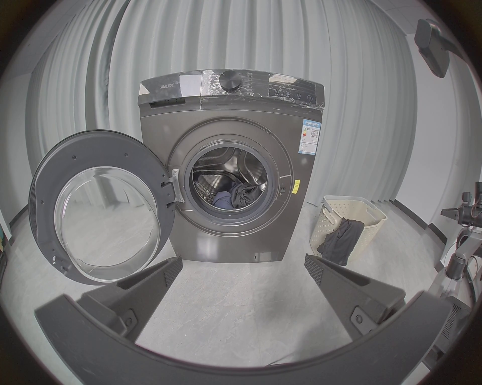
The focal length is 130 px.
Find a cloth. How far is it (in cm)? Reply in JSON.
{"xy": [245, 193], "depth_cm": 64.1}
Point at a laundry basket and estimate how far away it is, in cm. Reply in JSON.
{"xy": [337, 206], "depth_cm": 72.2}
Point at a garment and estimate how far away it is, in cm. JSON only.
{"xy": [221, 201], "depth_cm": 64.9}
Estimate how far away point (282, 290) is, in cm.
54.0
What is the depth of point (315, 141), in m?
0.387
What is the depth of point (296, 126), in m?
0.364
